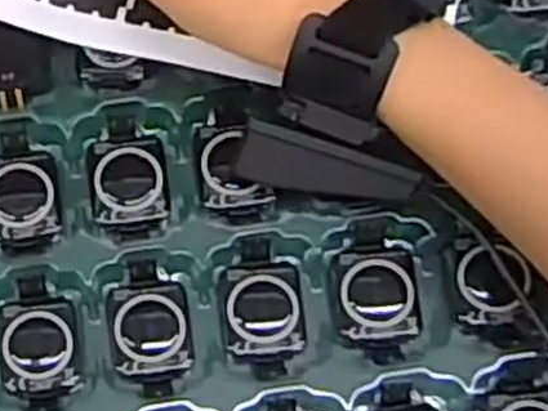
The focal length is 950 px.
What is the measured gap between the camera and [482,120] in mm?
345

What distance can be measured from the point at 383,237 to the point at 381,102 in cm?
7.5

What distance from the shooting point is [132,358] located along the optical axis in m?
0.375

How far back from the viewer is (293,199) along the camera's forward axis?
408 millimetres

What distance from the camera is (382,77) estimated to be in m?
0.342

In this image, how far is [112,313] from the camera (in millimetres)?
383

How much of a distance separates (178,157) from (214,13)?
0.278 feet

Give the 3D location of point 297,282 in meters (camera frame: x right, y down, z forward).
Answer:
(0.008, 0.032, 0.397)

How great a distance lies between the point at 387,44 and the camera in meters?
0.337

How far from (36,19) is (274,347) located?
0.553 feet

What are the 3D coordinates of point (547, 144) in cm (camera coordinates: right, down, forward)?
(8.9, -1.9, 34.5)

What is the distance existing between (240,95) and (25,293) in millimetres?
122

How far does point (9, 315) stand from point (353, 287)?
0.140 metres

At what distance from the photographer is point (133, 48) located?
409 mm

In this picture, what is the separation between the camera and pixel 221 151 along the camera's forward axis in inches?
15.93

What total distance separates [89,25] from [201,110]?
0.060 meters

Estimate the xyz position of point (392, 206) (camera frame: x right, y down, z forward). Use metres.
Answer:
(0.046, 0.001, 0.401)

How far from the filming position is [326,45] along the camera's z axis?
33.9 cm
